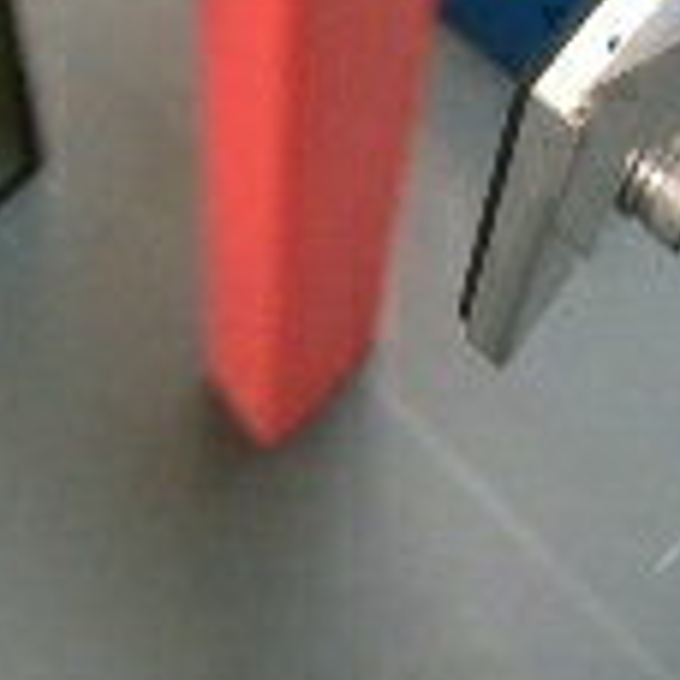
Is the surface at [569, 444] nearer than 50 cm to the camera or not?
yes
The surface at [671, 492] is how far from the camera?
24.4 cm
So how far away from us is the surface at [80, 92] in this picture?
28.0 cm
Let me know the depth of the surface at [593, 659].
22.5 cm
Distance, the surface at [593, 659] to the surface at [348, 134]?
11.0 cm
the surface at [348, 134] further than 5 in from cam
yes
